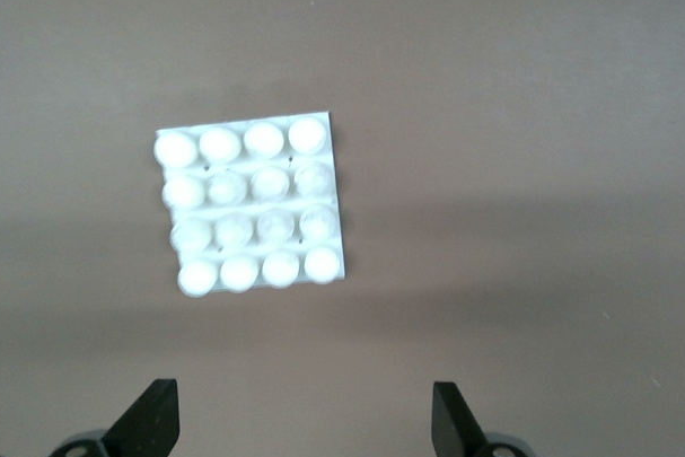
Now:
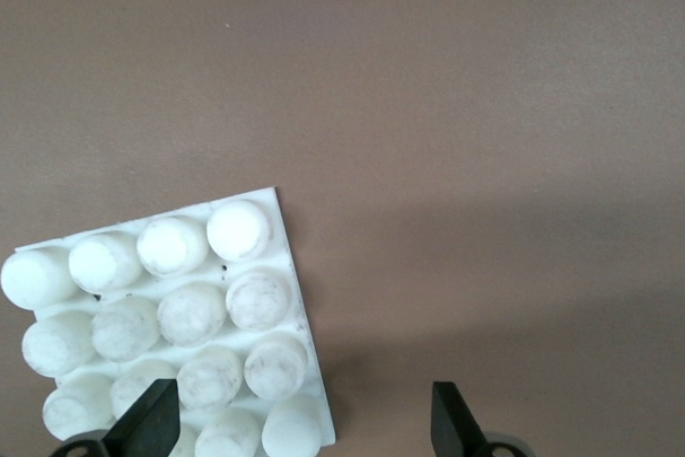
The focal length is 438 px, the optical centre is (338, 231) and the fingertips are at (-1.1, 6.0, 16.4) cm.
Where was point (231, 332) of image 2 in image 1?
[294, 198]
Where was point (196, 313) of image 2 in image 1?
[277, 181]
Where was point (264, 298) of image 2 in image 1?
[319, 177]
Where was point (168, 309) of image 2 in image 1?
[260, 177]
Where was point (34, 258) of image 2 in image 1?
[180, 136]
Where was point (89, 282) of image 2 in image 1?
[213, 156]
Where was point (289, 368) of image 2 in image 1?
[327, 221]
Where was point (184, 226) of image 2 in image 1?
[275, 128]
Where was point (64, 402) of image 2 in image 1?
[186, 228]
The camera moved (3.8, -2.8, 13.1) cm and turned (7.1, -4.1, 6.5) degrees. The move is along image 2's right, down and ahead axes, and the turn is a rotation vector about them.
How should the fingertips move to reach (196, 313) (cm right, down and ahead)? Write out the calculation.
Match in image 1: (277, 181)
Lens distortion: small
With the camera's turn undone = (277, 181) rotated by (-7.1, 4.1, -6.5) degrees = (307, 241)
Disparity in x = 307 - 196 = 111 px
Pixels from centre = 307 - 338 = -31 px
Depth = (focal length · move right - pixels from centre · move ahead) / disparity = (438 · 3.8 - (-31) · 13.1) / 111 = (1664.4 - (-406.1)) / 111 = 2070.5 / 111 = 18.7 cm
Right of the camera = (x - centre x) · depth / focal length = (196 - 338) · 18.7 / 438 = -6.1 cm
Down from the camera = (y - centre y) · depth / focal length = (313 - 231) · 18.7 / 438 = 3.5 cm
From the fingertips = (right, down, depth) - fingertips = (-6.1, 3.5, 18.7) - (-1.1, 6.0, 16.4) = (-5.0, -2.5, 2.3) cm
Between the fingers? no
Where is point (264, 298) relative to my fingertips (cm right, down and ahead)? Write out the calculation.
Match in image 1: (319, 177)
Lens distortion: small
With the camera's turn undone = (319, 177) rotated by (-7.1, 4.1, -6.5) degrees = (347, 232)
Disparity in x = 347 - 264 = 83 px
Pixels from centre = 347 - 338 = 9 px
Depth = (focal length · move right - pixels from centre · move ahead) / disparity = (438 · 3.8 - 9 · 13.1) / 83 = (1664.4 - 117.9) / 83 = 1546.5 / 83 = 18.6 cm
Right of the camera = (x - centre x) · depth / focal length = (264 - 338) · 18.6 / 438 = -3.1 cm
Down from the camera = (y - centre y) · depth / focal length = (298 - 231) · 18.6 / 438 = 2.8 cm
From the fingertips = (right, down, depth) - fingertips = (-3.1, 2.8, 18.6) - (-1.1, 6.0, 16.4) = (-2.0, -3.2, 2.2) cm
Between the fingers? no
